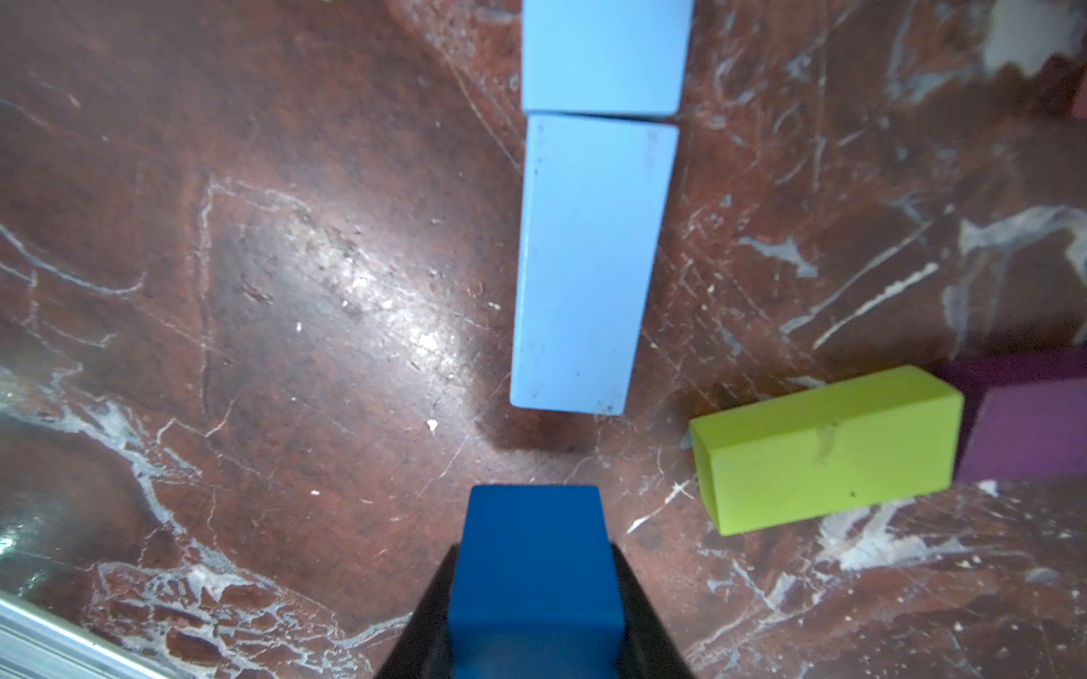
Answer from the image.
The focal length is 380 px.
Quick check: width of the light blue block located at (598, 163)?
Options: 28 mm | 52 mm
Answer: 28 mm
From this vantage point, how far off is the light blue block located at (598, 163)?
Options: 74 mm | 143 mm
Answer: 74 mm
